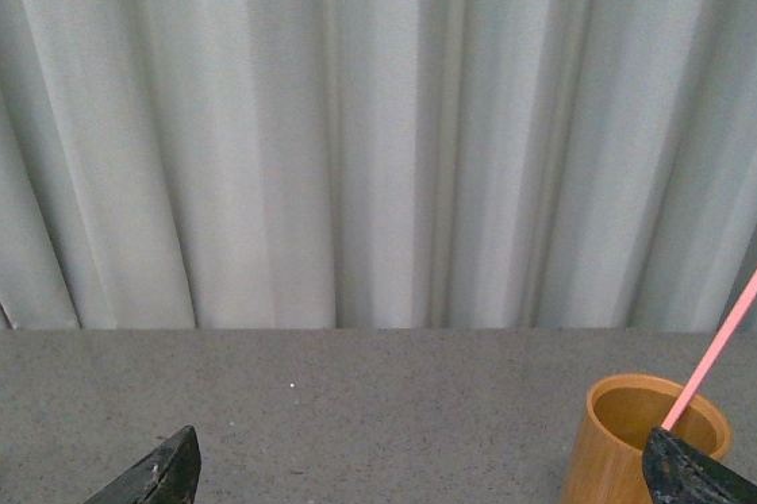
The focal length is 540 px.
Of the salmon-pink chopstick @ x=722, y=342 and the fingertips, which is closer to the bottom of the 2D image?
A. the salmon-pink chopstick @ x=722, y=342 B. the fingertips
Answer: B. the fingertips
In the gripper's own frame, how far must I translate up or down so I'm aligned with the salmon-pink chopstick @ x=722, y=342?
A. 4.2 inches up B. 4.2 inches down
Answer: B. 4.2 inches down
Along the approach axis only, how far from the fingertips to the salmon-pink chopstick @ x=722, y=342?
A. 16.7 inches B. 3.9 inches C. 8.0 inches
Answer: C. 8.0 inches
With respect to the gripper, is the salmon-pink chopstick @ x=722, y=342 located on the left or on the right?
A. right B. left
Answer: A. right
